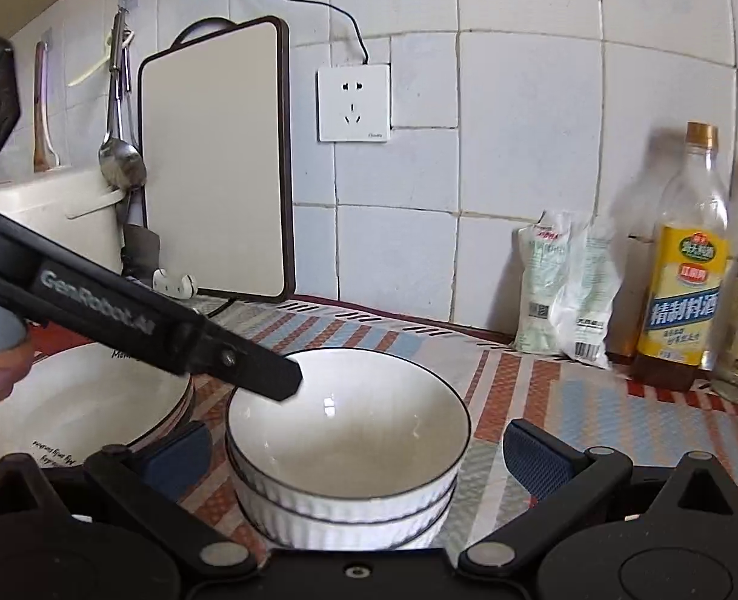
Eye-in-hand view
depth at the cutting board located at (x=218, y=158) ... 0.516 m.
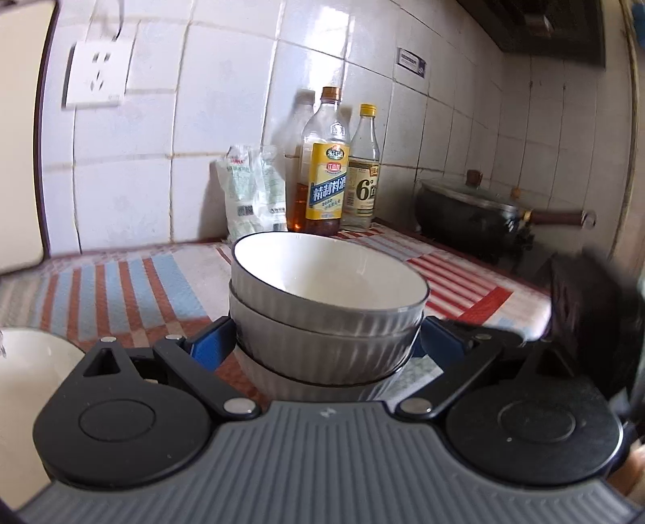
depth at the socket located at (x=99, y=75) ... 0.253 m.
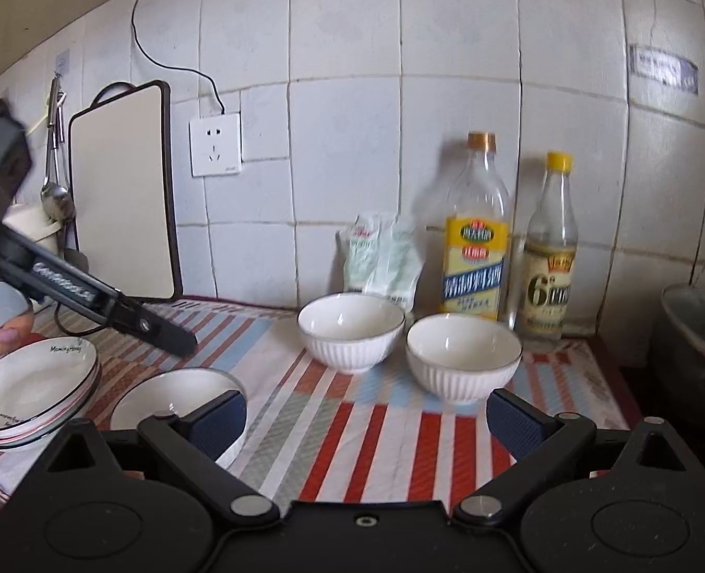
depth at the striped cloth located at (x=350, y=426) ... 0.339 m.
